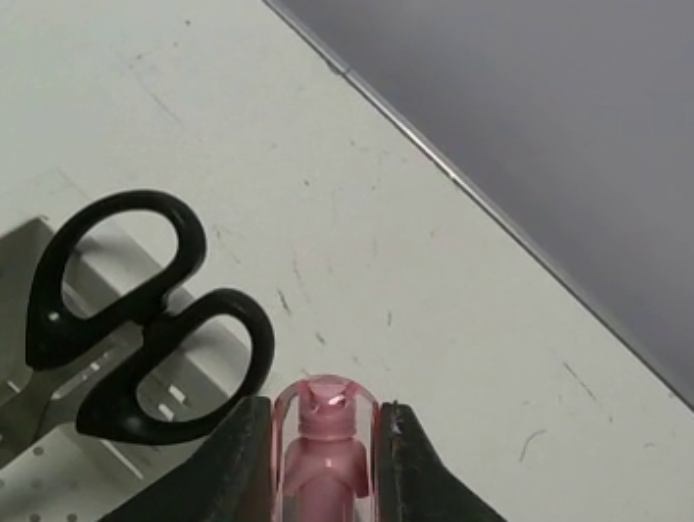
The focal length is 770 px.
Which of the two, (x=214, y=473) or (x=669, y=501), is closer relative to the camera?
(x=214, y=473)

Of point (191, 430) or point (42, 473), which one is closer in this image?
point (191, 430)

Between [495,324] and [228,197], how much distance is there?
167 millimetres

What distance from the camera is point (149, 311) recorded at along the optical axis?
192 mm

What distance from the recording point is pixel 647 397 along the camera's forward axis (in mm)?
467

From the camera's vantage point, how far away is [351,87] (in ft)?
1.687

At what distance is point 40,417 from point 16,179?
0.188 metres

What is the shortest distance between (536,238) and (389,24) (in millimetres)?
179

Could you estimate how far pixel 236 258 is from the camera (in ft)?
1.281

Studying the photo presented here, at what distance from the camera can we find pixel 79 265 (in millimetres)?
205

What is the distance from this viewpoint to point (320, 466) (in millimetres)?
135

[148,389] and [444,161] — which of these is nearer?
[148,389]

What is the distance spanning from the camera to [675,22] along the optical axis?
0.437 m

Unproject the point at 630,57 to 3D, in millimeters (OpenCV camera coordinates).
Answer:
(166, -118, 460)

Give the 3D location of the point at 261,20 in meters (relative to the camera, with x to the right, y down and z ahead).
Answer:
(-0.054, -0.150, 0.502)

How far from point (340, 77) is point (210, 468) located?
426 mm

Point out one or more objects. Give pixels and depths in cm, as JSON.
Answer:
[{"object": "black-handled scissors", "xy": [146, 316], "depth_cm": 19.2}]

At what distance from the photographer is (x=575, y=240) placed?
0.536 m
